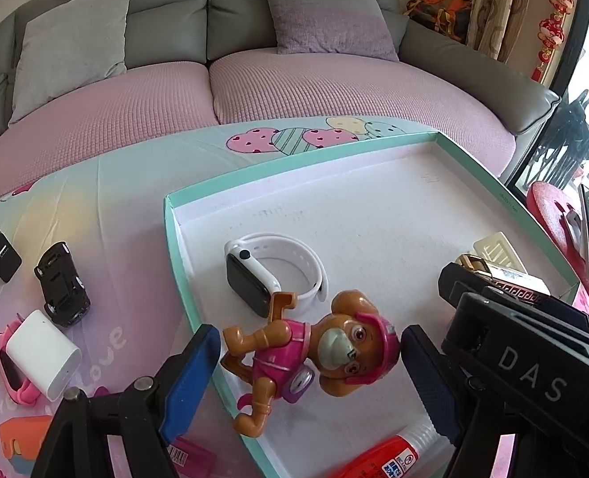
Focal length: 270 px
Looking at this photo, what's the depth of the point at (237,80) (cm)? Format: JSON
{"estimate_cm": 47.5}
I need the actual distance from the point at (237,80) to the point at (387,279), not the on-screen one. Give it in cm. Format: JSON
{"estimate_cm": 49.3}
Estimate how far from the lens the point at (486,92) is. Give it in cm. Format: JSON
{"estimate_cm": 59.7}
does the point at (478,93) sit further than 30 centimeters away from the lens
Format: JSON
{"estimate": true}
